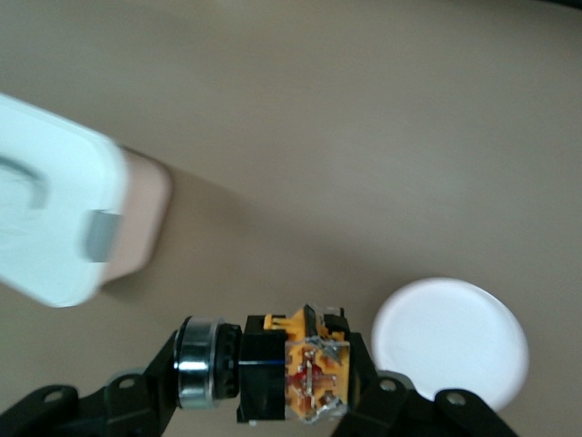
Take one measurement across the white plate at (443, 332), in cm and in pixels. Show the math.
True span ~ 19.3 cm
Opposite edges: (373, 328), (527, 352)
Apparent span = sqrt((527 - 373)**2 + (352 - 328)**2) = 156 px
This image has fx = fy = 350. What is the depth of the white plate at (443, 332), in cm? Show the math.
Depth = focal length * true span / apparent span = 350 * 19.3 / 156 = 43.3 cm
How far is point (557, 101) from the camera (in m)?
0.44
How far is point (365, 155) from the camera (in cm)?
50.3
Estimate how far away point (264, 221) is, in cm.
54.4
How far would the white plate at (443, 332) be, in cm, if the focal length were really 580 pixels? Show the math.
Depth = focal length * true span / apparent span = 580 * 19.3 / 156 = 71.8 cm
